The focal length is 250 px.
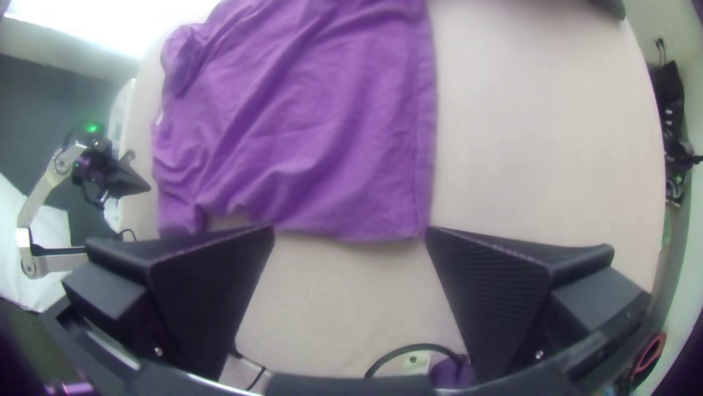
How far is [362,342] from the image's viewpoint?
228 mm

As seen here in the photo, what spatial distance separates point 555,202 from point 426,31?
211 millimetres

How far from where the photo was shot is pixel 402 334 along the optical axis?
21.3 centimetres

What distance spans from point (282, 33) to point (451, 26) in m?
0.22

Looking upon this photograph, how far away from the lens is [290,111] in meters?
0.28

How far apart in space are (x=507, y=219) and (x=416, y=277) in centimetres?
9.9

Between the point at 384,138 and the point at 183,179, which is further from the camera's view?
the point at 183,179

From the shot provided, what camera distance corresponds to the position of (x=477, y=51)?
20.6 centimetres

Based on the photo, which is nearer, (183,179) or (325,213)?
(325,213)

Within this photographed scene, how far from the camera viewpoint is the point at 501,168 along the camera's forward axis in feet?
0.63

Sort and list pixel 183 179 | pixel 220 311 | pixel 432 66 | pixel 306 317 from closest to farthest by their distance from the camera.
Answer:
pixel 220 311 < pixel 432 66 < pixel 306 317 < pixel 183 179

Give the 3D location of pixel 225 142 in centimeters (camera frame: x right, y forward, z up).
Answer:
(-16.6, 29.9, 3.3)

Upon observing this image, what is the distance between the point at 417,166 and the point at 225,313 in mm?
191

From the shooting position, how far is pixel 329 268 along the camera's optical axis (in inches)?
9.87

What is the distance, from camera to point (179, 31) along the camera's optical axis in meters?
0.41

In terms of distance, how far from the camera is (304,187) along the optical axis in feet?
0.82

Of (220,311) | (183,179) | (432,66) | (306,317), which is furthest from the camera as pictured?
(183,179)

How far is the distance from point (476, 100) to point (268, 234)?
205 millimetres

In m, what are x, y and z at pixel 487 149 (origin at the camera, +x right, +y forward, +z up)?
(0.120, 0.200, 0.016)

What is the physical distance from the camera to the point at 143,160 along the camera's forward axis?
478 millimetres

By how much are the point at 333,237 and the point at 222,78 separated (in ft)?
0.95

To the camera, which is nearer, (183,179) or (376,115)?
(376,115)

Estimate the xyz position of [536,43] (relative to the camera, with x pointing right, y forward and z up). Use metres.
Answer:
(0.186, 0.180, 0.126)
